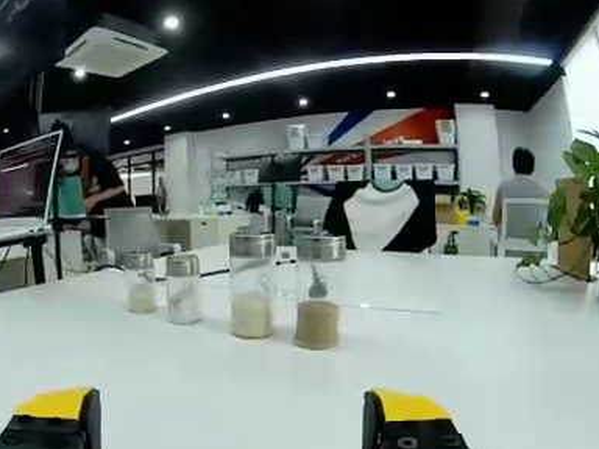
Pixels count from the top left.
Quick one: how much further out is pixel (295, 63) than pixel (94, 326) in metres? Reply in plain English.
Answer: Close to 3.76 m.
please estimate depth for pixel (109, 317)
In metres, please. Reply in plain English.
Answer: Maybe 0.40 m.
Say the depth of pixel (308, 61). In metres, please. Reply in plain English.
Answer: Looks like 4.03 m.
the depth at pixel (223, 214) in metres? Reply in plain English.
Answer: The depth is 4.06 m.
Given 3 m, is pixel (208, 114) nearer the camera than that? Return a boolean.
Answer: false
